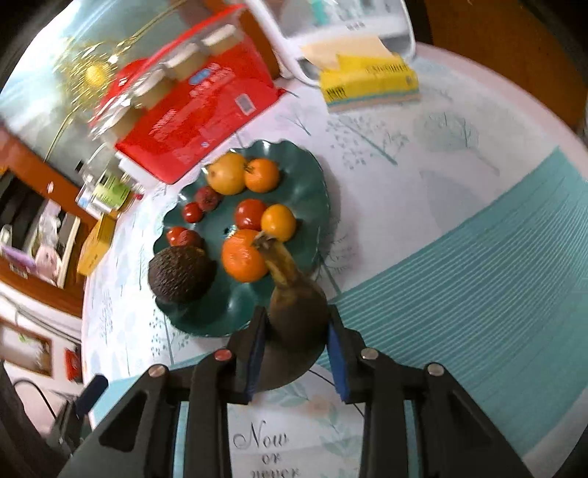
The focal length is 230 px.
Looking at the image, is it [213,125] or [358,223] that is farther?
[213,125]

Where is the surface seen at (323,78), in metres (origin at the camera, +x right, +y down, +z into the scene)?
(0.040, -0.240, 0.238)

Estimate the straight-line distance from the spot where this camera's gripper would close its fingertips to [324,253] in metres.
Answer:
0.08

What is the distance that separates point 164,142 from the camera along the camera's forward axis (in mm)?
290

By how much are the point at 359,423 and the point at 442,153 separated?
25.8 cm

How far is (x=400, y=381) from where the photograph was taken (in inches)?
2.37

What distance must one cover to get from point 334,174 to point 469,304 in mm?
178

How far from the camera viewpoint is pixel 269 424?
0.15 meters

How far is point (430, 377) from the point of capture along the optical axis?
60 millimetres

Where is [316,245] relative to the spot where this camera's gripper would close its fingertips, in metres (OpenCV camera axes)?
(0.015, -0.042, 0.042)

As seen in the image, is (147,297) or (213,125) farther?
(213,125)

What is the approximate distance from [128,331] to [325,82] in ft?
1.53

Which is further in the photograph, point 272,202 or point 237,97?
point 237,97

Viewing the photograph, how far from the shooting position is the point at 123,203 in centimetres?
43.8

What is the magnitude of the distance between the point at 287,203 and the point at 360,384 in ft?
0.61

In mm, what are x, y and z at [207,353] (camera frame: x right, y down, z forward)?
(-89, 101, 199)

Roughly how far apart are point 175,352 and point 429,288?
0.870 feet

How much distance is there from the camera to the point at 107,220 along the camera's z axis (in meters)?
0.45

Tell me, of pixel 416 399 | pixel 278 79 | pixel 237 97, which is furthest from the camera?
pixel 278 79

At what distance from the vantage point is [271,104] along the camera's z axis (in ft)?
1.14

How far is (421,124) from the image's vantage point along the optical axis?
206 millimetres

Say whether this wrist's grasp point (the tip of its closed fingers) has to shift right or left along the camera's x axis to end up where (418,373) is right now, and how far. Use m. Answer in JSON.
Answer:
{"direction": "right", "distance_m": 0.045}

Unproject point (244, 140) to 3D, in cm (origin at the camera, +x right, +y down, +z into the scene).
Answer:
(-8.2, -18.5, 33.0)

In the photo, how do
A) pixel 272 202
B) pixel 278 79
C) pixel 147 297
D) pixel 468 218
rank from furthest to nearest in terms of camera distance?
1. pixel 278 79
2. pixel 147 297
3. pixel 272 202
4. pixel 468 218

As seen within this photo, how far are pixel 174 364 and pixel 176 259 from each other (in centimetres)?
12.7

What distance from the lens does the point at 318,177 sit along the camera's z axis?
0.20m

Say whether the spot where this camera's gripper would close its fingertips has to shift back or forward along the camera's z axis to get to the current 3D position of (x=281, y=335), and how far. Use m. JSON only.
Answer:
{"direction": "back", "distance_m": 0.027}
